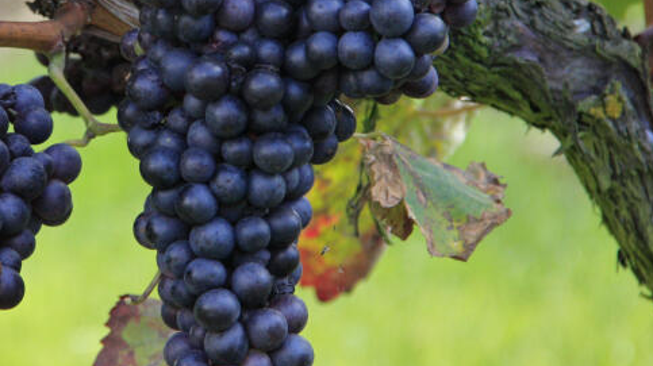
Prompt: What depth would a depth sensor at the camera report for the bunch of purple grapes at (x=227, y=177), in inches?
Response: 25.0

